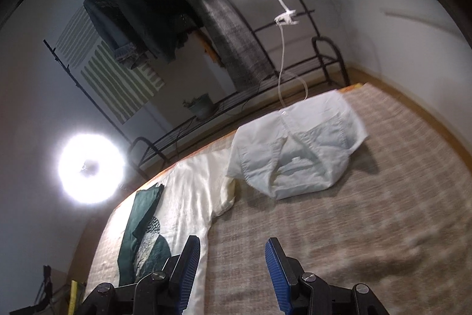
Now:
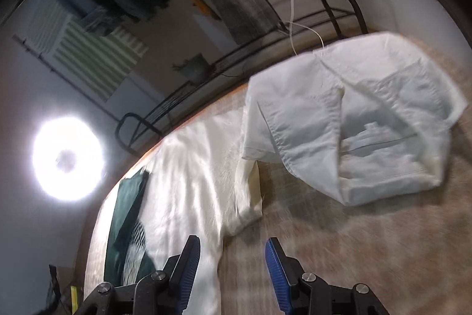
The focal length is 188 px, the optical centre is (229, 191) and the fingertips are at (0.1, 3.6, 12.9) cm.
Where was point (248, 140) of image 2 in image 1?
[229, 167]
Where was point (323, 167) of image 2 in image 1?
[262, 180]
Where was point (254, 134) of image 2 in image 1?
[232, 164]
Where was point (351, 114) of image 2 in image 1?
[286, 152]
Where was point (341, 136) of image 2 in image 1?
[277, 165]
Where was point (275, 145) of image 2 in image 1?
[242, 170]
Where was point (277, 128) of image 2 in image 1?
[244, 161]
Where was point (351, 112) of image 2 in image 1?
[286, 152]
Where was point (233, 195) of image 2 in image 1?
[219, 196]
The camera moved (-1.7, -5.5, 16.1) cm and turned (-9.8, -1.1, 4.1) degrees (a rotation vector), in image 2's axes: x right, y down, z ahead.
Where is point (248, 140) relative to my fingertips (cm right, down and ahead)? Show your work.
Match in image 1: (229, 167)
Lens distortion: small
Corrected for the turn = (229, 167) rotated by (9.8, 1.1, -4.1) degrees = (230, 133)
Shift in x = 230 - 248 = -18 px
Pixels from centre = 230 - 229 = 1 px
Depth = (focal length * move right - pixels from centre * move ahead) / shift = (188 * (-1.7) - 1 * 16.1) / (-18) = (-319.6 - 16.1) / (-18) = -335.7 / (-18) = 18.6 cm
Right of the camera = (x - centre x) * depth / focal length = (248 - 229) * 18.6 / 188 = 1.9 cm
Down from the camera = (y - centre y) * depth / focal length = (140 - 191) * 18.6 / 188 = -5.0 cm
Offset = (right, down, depth) - fingertips = (1.9, -5.0, 18.6) - (0.1, 3.6, 12.9) = (1.8, -8.6, 5.7) cm
Between the fingers? no
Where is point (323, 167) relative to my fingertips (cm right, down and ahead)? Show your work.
Match in image 1: (262, 180)
Lens distortion: too large to triangulate
Estimated depth ~ 13.8 cm
Right of the camera ~ 7.6 cm
Down from the camera ~ -1.9 cm
Offset = (right, down, depth) - fingertips = (7.6, -1.9, 13.8) - (0.1, 3.6, 12.9) = (7.5, -5.5, 0.9) cm
Between the fingers? no
